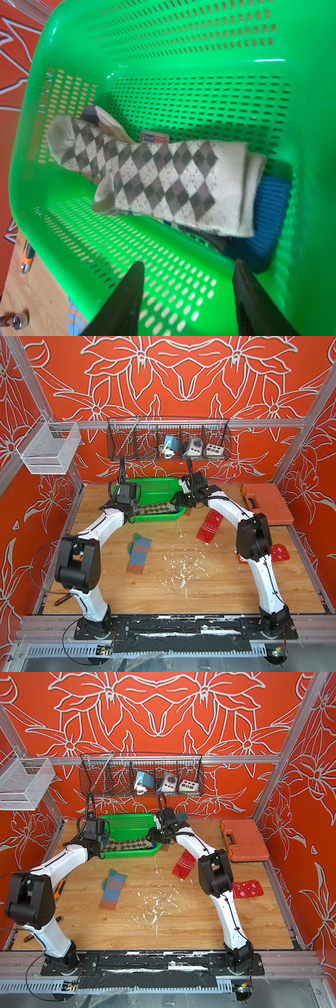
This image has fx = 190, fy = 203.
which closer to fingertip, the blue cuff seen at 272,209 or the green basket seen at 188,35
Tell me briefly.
the blue cuff
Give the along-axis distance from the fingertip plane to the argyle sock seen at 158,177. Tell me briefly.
113 millimetres in the pointing direction.
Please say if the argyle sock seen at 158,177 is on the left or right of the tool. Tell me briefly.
Going by the photo, left.
